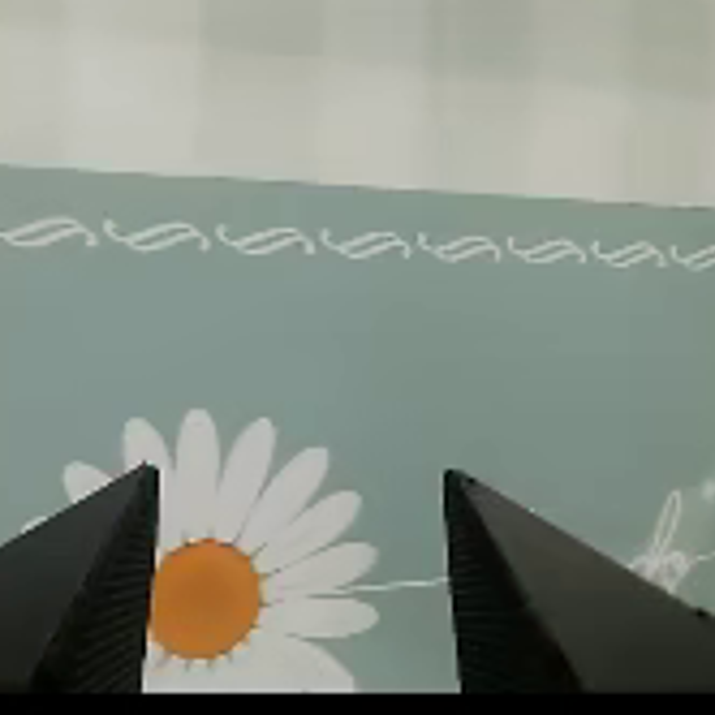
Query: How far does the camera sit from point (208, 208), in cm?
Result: Approx. 31.8 centimetres
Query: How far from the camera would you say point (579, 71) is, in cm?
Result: Approx. 36.9 centimetres
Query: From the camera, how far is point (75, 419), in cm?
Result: Approx. 30.5 centimetres
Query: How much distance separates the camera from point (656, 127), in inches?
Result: Approx. 15.1 inches
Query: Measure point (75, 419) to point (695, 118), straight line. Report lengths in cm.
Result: Approx. 25.1 centimetres
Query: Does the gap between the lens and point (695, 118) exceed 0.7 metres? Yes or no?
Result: No
